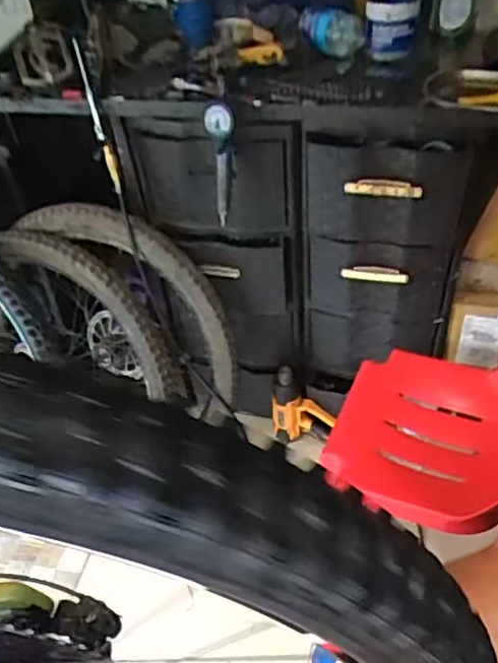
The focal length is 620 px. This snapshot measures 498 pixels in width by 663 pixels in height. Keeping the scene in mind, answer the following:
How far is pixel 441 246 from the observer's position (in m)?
1.283

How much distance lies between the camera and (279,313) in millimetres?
1474

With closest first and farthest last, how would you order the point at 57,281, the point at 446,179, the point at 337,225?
1. the point at 446,179
2. the point at 337,225
3. the point at 57,281

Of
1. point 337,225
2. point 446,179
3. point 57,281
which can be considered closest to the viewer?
point 446,179

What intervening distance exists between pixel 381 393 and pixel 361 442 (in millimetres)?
136

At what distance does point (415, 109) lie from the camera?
1205 millimetres

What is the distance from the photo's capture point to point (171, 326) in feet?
4.871

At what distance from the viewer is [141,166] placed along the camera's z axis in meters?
1.348

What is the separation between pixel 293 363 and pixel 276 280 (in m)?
0.242

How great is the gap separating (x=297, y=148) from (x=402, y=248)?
0.272 meters

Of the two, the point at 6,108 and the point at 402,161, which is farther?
the point at 6,108

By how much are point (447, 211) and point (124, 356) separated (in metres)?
0.795

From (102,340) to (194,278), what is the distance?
0.334 m

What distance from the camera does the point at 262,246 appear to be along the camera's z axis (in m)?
1.397

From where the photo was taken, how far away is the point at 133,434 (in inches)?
8.14

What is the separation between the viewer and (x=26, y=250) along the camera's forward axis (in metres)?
1.427

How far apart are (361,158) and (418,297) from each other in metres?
0.332

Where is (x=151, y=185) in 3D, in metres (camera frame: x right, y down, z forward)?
(-0.197, -0.282, 1.382)

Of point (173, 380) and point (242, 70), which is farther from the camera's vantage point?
point (173, 380)

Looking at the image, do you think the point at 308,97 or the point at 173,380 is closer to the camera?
the point at 308,97

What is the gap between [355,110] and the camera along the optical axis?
1.188 m

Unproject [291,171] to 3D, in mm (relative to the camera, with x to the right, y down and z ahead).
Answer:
(82, -288, 1281)

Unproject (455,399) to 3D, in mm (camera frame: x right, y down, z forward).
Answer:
(414, 141, 1231)
